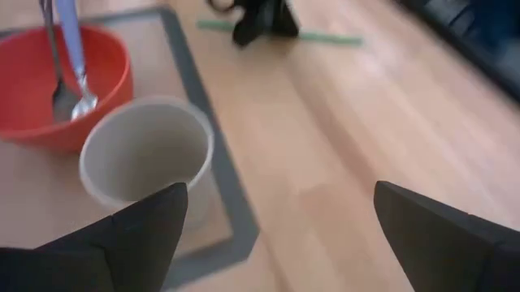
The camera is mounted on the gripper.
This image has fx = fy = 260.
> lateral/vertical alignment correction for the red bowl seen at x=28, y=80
left: 264 mm, up: 24 mm
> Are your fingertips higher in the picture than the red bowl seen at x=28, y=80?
no
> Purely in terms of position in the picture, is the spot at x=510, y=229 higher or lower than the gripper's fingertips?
lower
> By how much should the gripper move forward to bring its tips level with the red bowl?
197 mm
